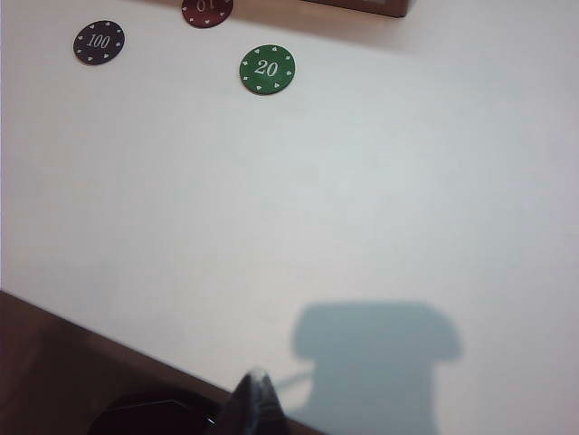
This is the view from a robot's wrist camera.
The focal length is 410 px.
Camera frame vertical offset sign from the tool axis for the red chip @ (204, 14): up
sideways move to the red chip @ (204, 14): left 6.4 cm
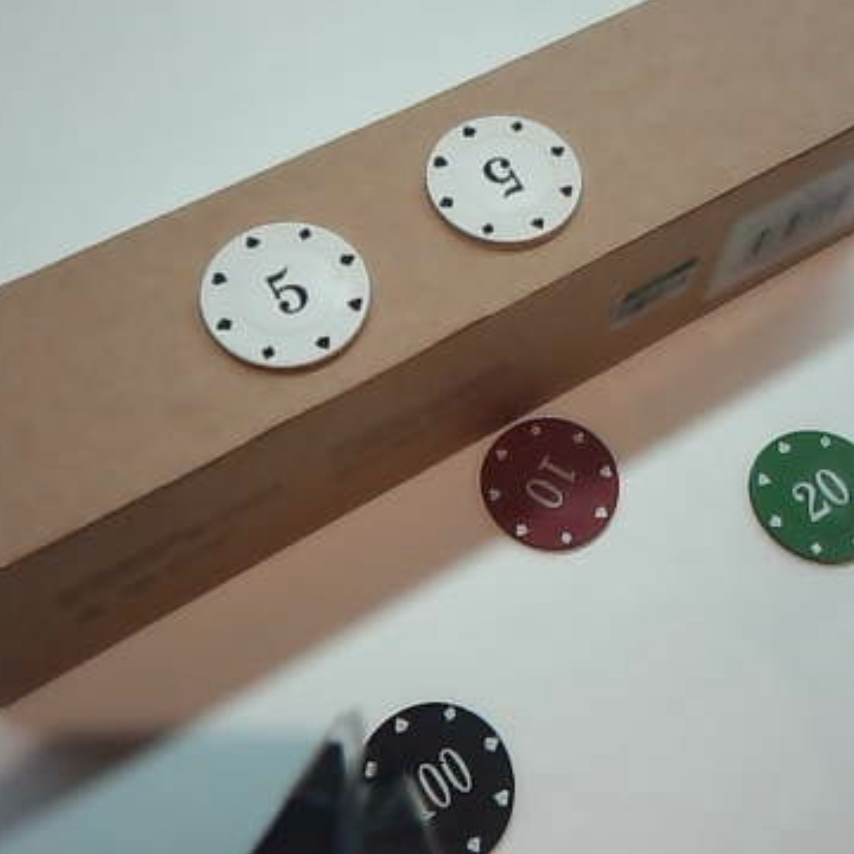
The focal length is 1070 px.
sideways move to the red chip @ (546, 473): right 3.2 cm
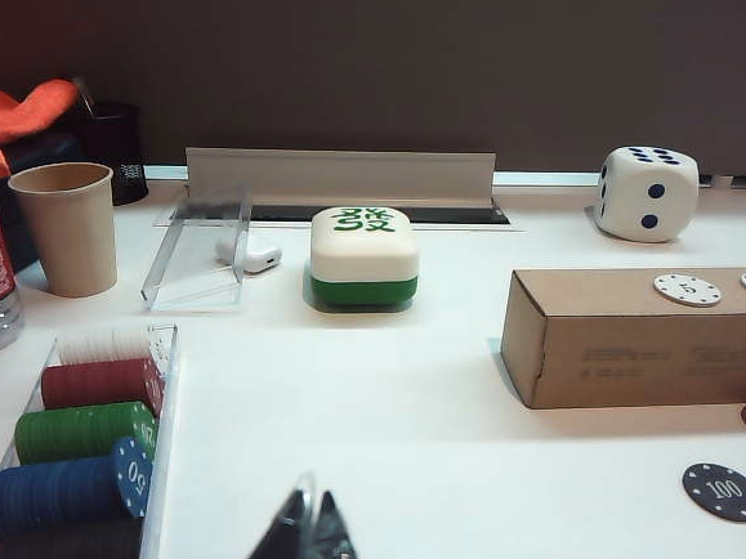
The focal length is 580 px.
sideways move to the paper cup @ (65, 198): left 21.7 cm
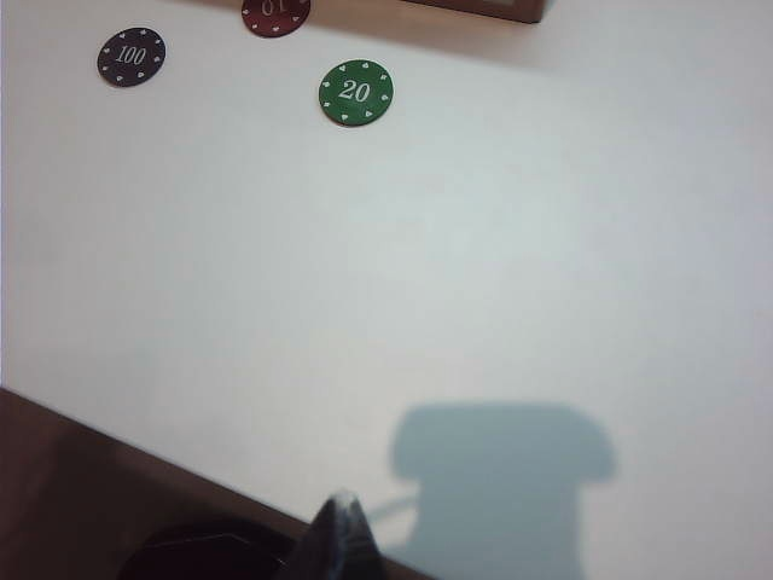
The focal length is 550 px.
sideways move to the red chip @ (272, 18): left 6.4 cm
